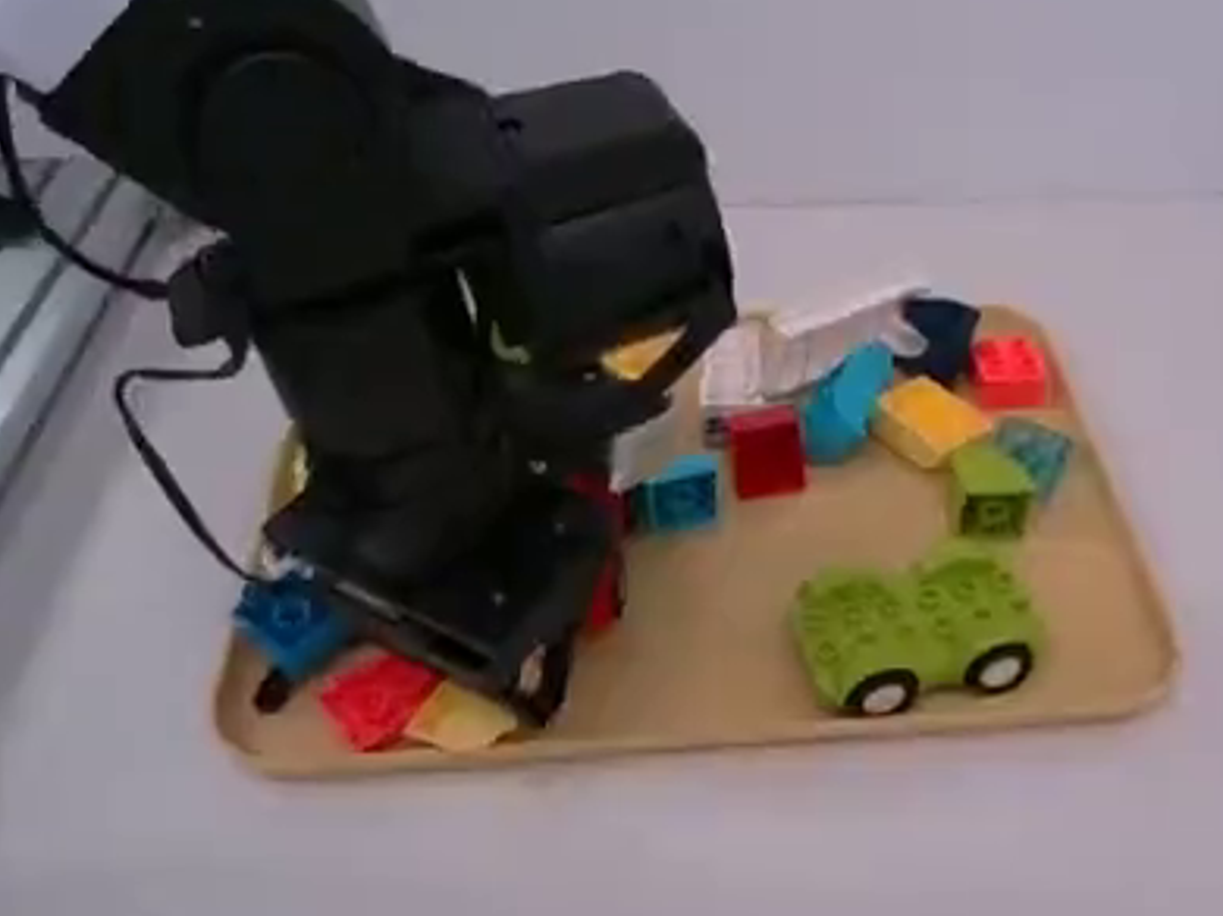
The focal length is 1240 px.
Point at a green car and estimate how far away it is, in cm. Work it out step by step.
Pixel: (882, 638)
Edge pixels: (803, 656), (1030, 607)
Span in the image = √((1030 - 803)² + (656 - 607)²) = 232 px
Physical span ≈ 9.2 cm
Distance from the camera = focal length × physical span / span in the image = 1240 × 9.2 / 232 = 49.2 cm
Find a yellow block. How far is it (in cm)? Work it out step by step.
Pixel: (926, 421)
Edge pixels: (896, 454), (954, 397)
Span in the image = √((954 - 896)² + (454 - 397)²) = 81 px
Physical span ≈ 3.9 cm
Distance from the camera = focal length × physical span / span in the image = 1240 × 3.9 / 81 = 59.7 cm
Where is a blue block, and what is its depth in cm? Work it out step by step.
Pixel: (283, 616)
Edge pixels: (254, 584), (329, 664)
Span in the image = √((329 - 254)² + (664 - 584)²) = 110 px
Physical span ≈ 4.2 cm
Distance from the camera = focal length × physical span / span in the image = 1240 × 4.2 / 110 = 47.3 cm
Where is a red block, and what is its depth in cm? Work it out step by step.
Pixel: (763, 437)
Edge pixels: (760, 409), (772, 492)
Span in the image = √((772 - 760)² + (492 - 409)²) = 84 px
Physical span ≈ 3.9 cm
Distance from the camera = focal length × physical span / span in the image = 1240 × 3.9 / 84 = 57.6 cm
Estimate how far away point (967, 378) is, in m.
0.62
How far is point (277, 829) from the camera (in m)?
0.44
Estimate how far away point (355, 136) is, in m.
0.27
